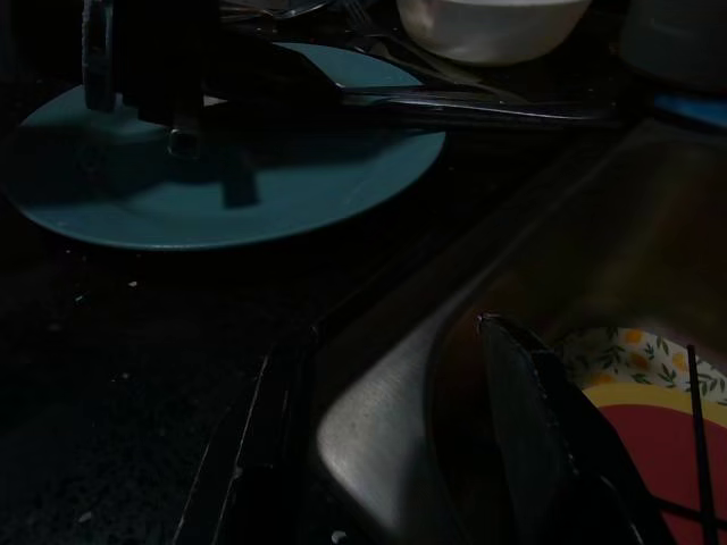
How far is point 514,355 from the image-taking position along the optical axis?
90 millimetres

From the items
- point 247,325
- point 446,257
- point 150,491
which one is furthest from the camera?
point 446,257

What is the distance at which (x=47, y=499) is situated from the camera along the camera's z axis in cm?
10.6

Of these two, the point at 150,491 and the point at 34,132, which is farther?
the point at 34,132

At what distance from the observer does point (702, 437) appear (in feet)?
1.05

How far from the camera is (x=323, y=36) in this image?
38.2 centimetres

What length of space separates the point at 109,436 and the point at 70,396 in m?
0.02

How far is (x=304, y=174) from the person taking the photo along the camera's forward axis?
21.7cm

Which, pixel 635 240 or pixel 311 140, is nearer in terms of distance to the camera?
pixel 311 140

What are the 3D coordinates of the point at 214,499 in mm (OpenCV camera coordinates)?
(-20, 33, 62)

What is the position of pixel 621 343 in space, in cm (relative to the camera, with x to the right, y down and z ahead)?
(23.2, 7.5, 40.4)

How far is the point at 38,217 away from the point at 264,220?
0.265ft

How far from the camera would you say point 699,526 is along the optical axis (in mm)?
284

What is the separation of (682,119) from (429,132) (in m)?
0.23

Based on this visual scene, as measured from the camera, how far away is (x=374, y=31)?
0.39m

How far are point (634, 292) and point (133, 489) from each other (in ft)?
1.32

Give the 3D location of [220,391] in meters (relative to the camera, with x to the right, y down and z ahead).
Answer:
(-0.041, 0.038, 0.131)

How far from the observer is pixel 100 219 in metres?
0.17

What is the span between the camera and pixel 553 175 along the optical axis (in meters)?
0.26

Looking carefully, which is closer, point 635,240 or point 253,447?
point 253,447

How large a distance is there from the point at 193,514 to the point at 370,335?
0.11m

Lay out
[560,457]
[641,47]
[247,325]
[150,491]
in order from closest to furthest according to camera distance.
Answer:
[560,457] < [150,491] < [247,325] < [641,47]

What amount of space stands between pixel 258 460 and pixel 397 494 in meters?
0.08
